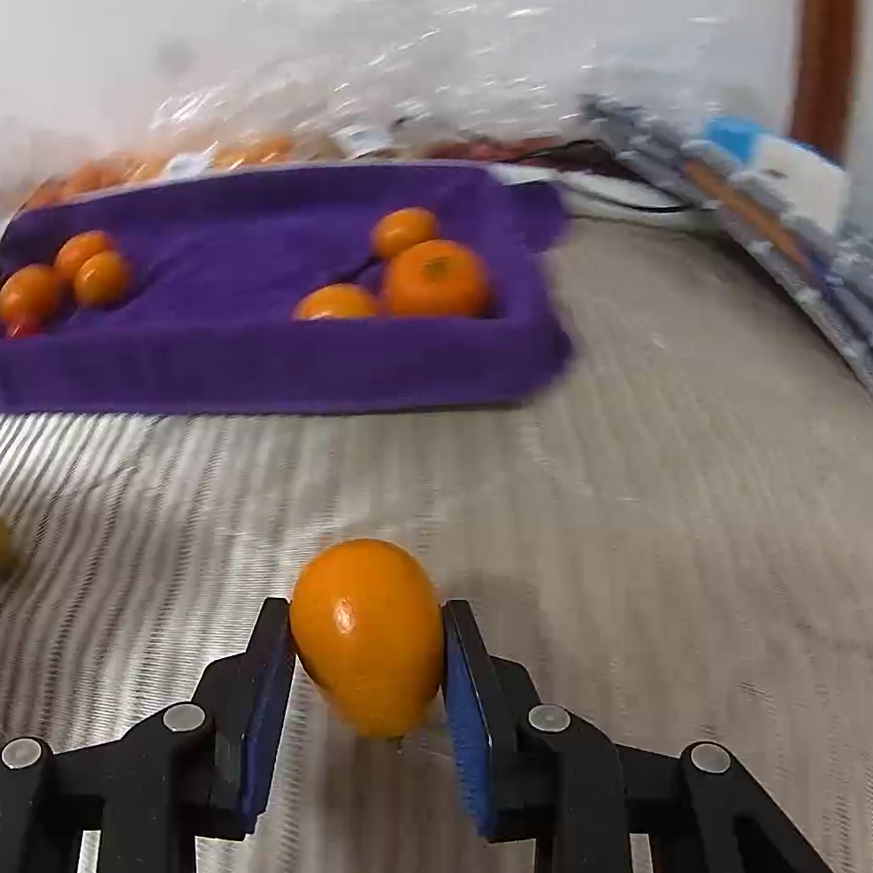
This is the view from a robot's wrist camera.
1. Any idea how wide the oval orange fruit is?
approximately 1.1 inches
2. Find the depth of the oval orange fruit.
approximately 3.9 inches
